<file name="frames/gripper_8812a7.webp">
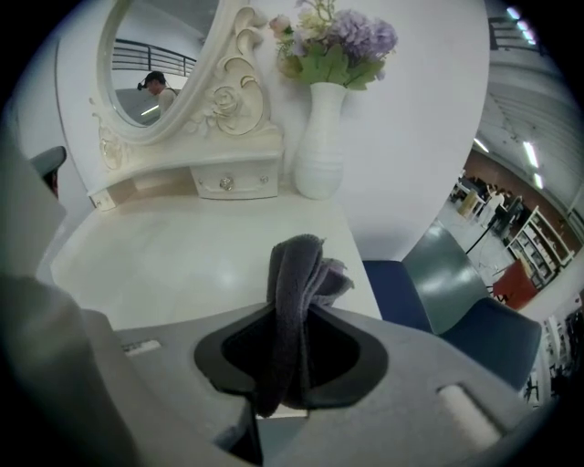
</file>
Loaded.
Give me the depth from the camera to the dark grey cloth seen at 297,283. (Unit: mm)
94 mm
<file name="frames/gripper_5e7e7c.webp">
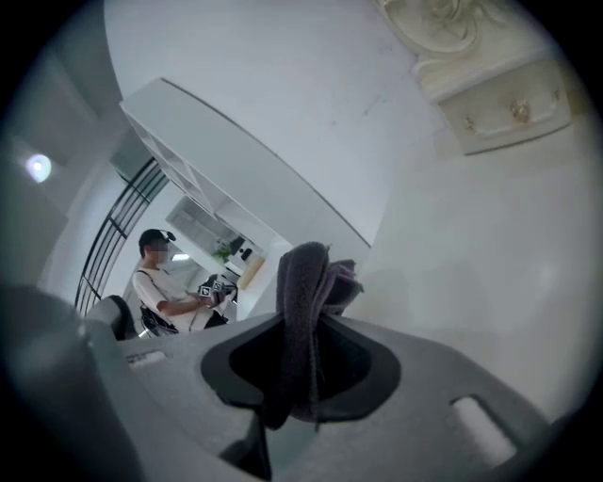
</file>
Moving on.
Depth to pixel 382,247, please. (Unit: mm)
166 mm
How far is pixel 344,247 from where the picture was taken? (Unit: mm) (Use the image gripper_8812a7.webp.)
190 mm
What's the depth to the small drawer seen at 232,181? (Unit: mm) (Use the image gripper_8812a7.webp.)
228 mm
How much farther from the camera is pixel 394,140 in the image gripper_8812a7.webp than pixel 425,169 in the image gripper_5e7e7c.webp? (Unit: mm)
118 mm
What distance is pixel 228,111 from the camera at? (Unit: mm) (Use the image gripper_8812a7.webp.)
220 mm
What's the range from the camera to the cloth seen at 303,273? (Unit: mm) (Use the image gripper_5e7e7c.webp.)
97 mm
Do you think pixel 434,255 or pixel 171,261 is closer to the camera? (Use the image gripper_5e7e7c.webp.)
pixel 434,255
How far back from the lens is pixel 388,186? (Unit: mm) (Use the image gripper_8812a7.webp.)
388 mm
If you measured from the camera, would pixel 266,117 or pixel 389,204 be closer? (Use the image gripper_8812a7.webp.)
pixel 266,117
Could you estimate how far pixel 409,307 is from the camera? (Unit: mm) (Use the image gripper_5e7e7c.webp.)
97 mm
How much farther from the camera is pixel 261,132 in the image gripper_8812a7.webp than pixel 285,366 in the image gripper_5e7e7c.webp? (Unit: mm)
193 mm
